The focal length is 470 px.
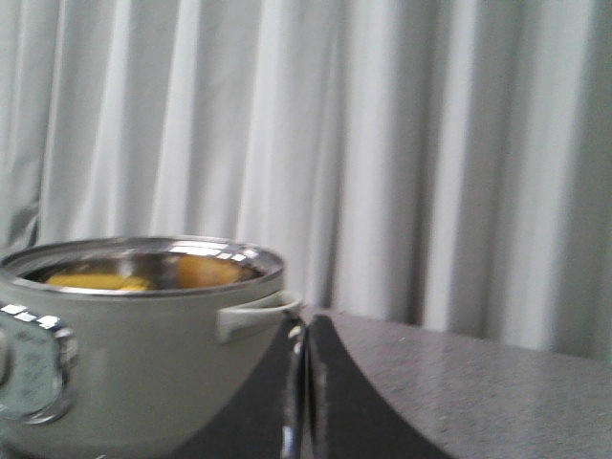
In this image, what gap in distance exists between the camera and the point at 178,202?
2.954 ft

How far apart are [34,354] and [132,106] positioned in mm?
721

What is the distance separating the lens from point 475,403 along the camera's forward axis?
1.564 feet

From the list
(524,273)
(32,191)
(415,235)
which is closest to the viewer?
(524,273)

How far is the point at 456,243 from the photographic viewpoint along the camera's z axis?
691 mm

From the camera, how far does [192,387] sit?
0.330 metres

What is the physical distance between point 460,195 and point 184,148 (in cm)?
50.8

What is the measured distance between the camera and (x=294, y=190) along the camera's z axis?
2.565 feet

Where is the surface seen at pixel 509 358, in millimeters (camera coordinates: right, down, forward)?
(258, 179, 610)

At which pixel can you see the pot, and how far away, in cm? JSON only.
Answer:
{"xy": [134, 374], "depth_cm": 31.6}

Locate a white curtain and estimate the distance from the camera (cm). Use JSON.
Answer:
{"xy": [402, 144], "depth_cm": 72.3}

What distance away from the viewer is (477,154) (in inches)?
27.00

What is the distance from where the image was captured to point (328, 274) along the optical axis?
0.789m

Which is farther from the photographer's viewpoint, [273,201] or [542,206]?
[273,201]

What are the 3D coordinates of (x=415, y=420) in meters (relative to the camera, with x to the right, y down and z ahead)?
(0.097, 0.185, 0.434)

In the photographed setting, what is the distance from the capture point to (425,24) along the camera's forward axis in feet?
2.358

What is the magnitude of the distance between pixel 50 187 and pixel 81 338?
0.859 metres

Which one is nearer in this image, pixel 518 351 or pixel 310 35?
pixel 518 351

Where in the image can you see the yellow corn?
[100,283]

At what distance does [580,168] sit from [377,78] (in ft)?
1.024
